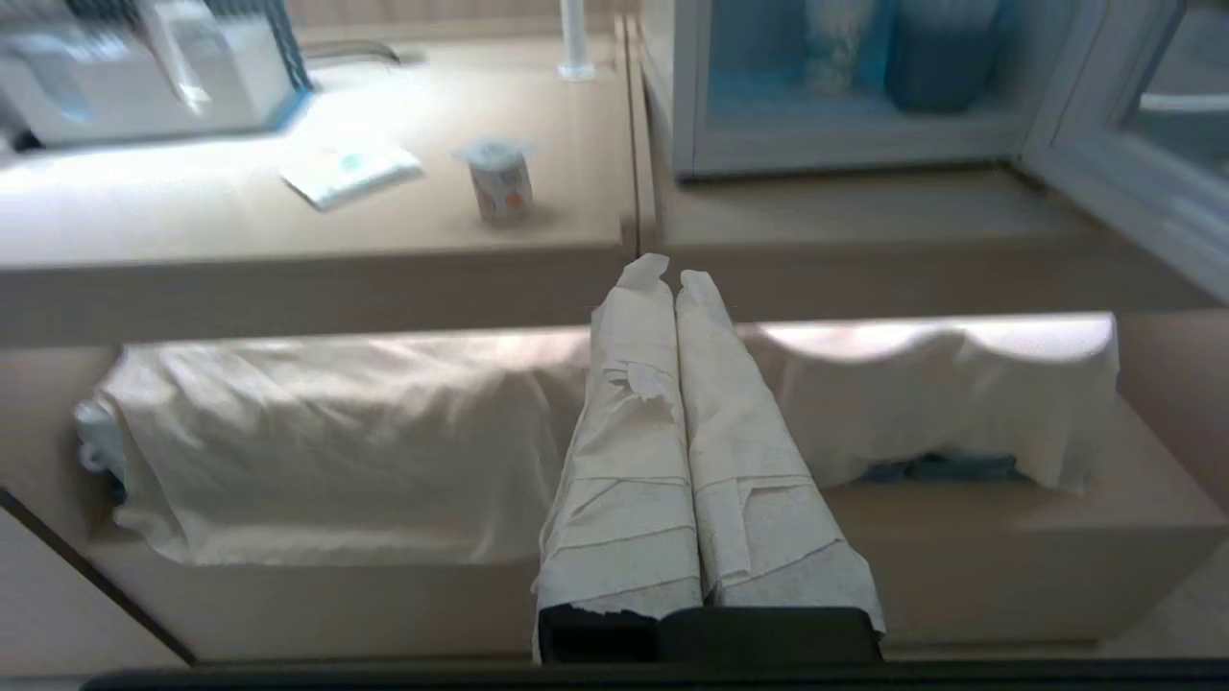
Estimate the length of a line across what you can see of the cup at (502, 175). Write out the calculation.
Actual size ≈ 7.5 cm
Endpoints: (487, 140), (521, 217)
Size in pixels = √((521 − 487)² + (217 − 140)²) = 84 px
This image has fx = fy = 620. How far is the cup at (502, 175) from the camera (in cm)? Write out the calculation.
Depth = focal length × actual size ÷ size in pixels = 620 × 7.5 ÷ 84 = 55.4 cm
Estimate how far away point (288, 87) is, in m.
0.87
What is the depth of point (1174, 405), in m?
0.96
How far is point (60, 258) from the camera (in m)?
0.57
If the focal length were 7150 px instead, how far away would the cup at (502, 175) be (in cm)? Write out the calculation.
Depth = focal length × actual size ÷ size in pixels = 7150 × 7.5 ÷ 84 = 638.4 cm
